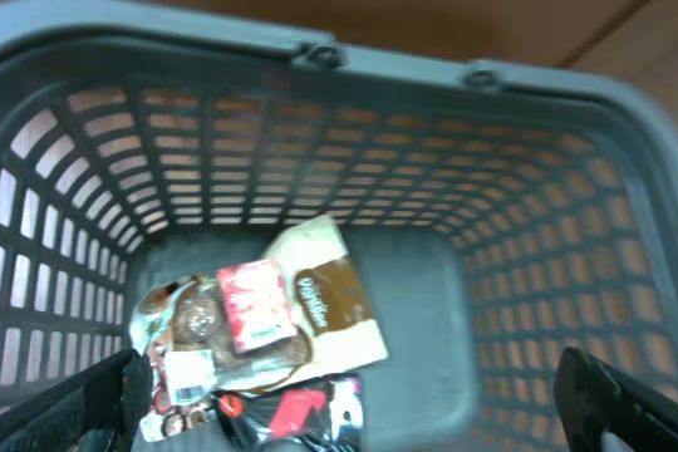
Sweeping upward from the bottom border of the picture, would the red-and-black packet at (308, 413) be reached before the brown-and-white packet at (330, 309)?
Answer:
yes
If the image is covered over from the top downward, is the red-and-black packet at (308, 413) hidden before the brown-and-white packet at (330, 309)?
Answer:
no
